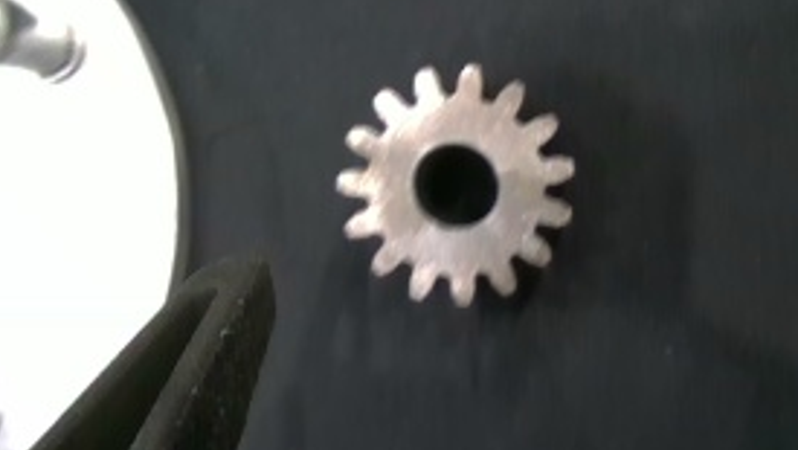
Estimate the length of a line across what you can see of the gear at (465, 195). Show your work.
True size: about 4.0 cm
Endpoints: (375, 105), (535, 265)
Size in pixels = sqrt((535 - 375)^2 + (265 - 105)^2) = 226 px
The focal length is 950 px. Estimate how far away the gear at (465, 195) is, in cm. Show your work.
Depth = focal length * true size / size in pixels = 950 * 4.0 / 226 = 16.8 cm
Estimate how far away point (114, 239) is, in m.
0.187
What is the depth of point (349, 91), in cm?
18.8
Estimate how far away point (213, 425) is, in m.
0.102
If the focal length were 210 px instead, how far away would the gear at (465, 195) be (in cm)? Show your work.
Depth = focal length * true size / size in pixels = 210 * 4.0 / 226 = 3.7 cm
